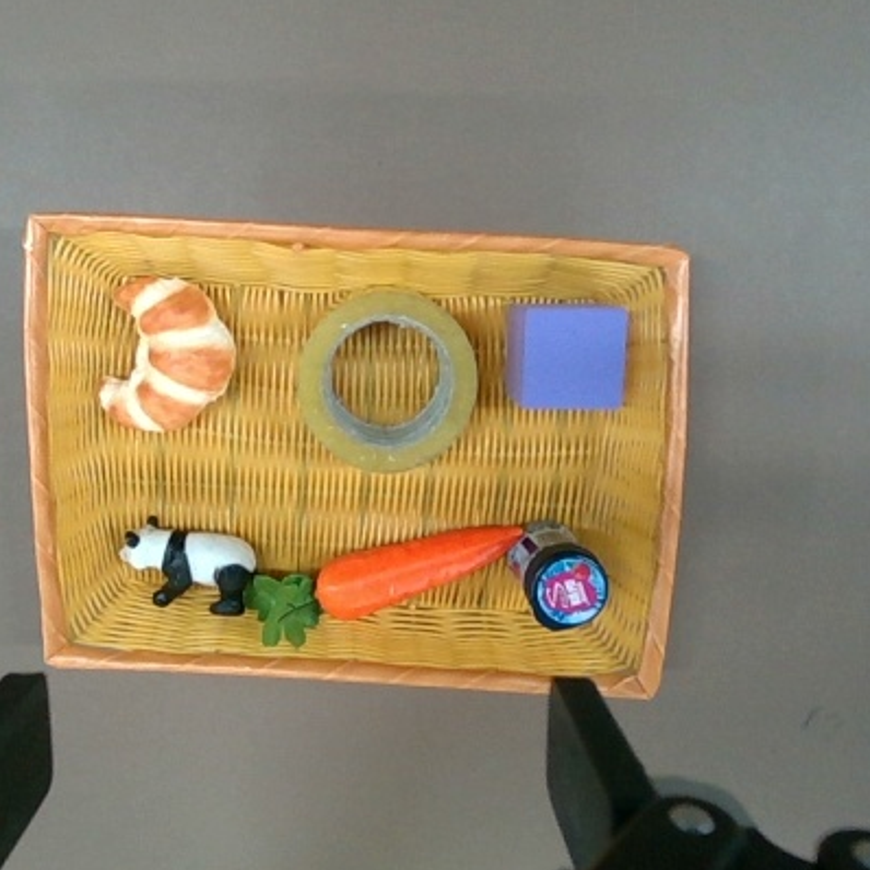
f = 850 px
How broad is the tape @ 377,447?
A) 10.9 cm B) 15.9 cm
A) 10.9 cm
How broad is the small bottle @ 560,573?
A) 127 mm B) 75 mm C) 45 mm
C) 45 mm
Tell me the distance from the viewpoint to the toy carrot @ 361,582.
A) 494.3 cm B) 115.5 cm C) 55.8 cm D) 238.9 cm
C) 55.8 cm
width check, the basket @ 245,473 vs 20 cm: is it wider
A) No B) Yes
B) Yes
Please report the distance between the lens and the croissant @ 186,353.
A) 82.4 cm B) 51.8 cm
B) 51.8 cm
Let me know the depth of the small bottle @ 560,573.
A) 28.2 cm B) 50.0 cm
B) 50.0 cm
